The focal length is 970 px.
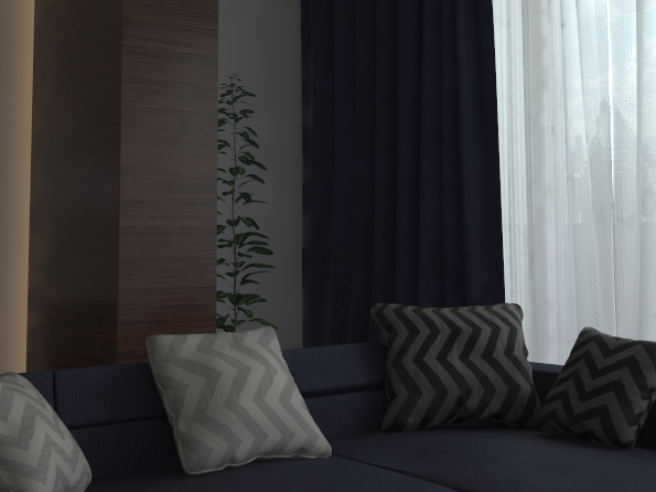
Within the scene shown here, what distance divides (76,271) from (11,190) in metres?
0.83

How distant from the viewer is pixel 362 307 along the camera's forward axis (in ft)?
17.6

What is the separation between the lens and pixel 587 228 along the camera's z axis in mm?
4221

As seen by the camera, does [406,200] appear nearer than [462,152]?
No

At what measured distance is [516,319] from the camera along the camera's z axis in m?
3.66

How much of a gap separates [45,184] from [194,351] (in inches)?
79.5

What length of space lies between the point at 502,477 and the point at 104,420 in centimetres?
116

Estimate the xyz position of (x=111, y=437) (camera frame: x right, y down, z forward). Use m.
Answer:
(-0.63, 0.56, 2.94)

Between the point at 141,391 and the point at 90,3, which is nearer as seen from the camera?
the point at 141,391

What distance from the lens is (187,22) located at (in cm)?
420

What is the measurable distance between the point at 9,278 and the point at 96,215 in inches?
38.6

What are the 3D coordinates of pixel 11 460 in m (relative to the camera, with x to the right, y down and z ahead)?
(-0.76, 0.51, 2.42)

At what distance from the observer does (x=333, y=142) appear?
5.62 metres

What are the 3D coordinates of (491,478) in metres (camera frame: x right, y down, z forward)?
(0.45, 0.64, 2.75)

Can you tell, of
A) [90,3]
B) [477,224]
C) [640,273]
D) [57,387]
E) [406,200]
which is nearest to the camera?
[57,387]

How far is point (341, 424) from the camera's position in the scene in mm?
3434

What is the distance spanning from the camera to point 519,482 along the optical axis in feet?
8.82

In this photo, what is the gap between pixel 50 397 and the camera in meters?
2.87

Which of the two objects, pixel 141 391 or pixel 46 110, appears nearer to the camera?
pixel 141 391

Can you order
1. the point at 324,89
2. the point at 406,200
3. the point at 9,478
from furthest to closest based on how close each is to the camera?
the point at 324,89
the point at 406,200
the point at 9,478

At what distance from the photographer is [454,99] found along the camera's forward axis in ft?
15.7

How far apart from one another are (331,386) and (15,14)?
274 cm

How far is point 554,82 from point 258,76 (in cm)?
196
